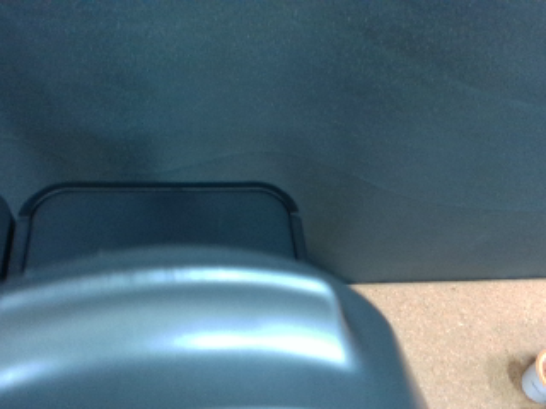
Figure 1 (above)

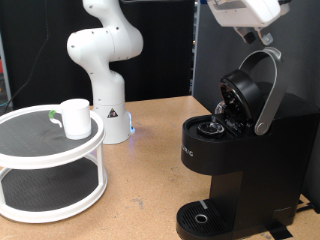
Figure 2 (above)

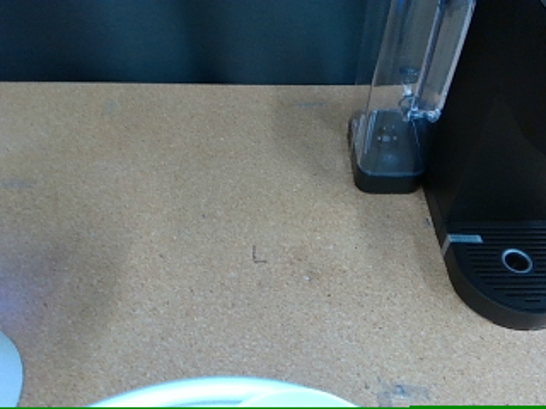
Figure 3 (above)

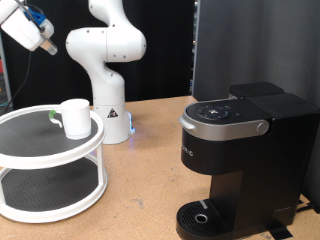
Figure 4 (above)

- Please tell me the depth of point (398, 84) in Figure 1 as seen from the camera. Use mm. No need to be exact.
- It's roughly 320 millimeters from the lens.
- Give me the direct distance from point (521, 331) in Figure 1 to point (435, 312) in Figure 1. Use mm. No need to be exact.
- roughly 97 millimeters
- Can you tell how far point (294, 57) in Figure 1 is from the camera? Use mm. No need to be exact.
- Somewhere near 314 millimeters.
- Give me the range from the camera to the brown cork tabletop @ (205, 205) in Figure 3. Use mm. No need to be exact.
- It's roughly 583 millimeters from the lens.
